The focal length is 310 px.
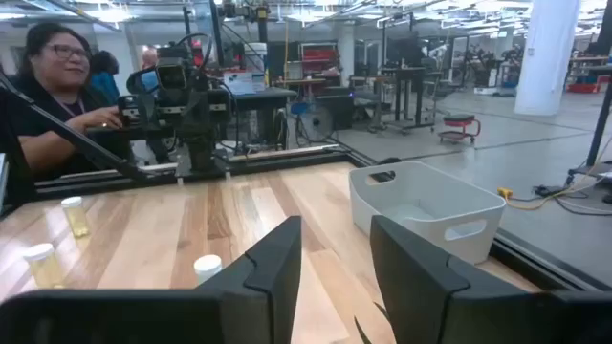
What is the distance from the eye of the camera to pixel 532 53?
393.7 cm

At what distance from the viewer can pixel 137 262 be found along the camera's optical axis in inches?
16.70

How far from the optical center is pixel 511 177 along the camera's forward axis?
2866mm

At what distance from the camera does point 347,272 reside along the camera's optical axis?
0.391m

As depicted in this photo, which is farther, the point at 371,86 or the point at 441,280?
the point at 371,86

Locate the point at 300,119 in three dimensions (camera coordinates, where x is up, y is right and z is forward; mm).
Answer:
(643, -77, 3691)

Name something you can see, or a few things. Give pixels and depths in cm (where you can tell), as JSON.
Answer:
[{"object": "person", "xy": [53, 100]}, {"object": "basket", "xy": [427, 204], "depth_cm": 52.1}]

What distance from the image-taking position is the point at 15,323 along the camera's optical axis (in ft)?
0.119

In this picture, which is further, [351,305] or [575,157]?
[575,157]

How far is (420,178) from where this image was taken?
1.737 ft

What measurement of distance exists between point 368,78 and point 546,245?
2.918 meters

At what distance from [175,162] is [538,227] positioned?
2421 mm

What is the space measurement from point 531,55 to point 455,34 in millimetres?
1008

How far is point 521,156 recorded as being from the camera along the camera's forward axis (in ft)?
11.077

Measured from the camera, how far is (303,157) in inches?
32.58

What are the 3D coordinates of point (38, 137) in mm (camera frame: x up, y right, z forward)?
(79, -577, 659)

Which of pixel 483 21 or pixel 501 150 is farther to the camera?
pixel 483 21

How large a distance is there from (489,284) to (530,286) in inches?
15.01
